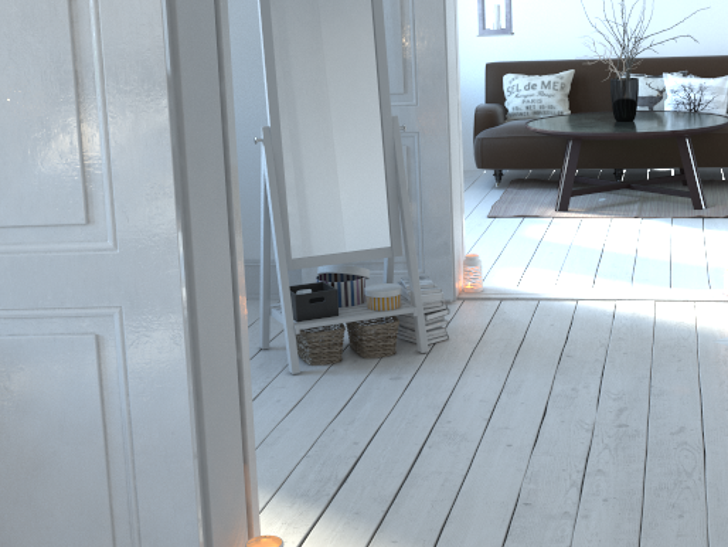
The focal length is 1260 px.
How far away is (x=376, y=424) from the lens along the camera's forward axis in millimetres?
4084

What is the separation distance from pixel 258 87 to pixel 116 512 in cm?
327

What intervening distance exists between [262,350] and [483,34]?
12.0 ft

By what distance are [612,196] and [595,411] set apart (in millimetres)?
4208

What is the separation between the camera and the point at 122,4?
241 cm

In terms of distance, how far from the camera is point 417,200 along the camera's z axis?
547 cm

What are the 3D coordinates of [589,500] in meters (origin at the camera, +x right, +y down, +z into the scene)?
(0.61, 0.61, 3.39)

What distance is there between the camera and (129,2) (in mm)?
2409

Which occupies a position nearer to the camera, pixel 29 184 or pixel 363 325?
pixel 29 184

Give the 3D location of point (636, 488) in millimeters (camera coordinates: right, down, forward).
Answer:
(749, 587, 3464)

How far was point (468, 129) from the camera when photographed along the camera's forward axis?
947cm

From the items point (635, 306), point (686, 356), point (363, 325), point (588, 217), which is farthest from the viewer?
point (588, 217)

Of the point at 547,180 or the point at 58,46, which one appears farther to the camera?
the point at 547,180

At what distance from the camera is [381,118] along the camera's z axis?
189 inches

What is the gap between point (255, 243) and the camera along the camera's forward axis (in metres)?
5.81

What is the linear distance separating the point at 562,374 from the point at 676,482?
1034mm

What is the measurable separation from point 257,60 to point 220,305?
305cm

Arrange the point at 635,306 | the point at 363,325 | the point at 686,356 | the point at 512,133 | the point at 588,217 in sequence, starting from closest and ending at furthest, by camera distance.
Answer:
1. the point at 686,356
2. the point at 363,325
3. the point at 635,306
4. the point at 588,217
5. the point at 512,133

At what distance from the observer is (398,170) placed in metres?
4.82

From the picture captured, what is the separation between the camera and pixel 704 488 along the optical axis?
3.44 m

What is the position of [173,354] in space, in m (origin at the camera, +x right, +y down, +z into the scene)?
(-0.38, 0.16, 2.56)

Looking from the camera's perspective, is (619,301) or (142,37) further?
(619,301)

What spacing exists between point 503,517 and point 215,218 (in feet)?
3.91
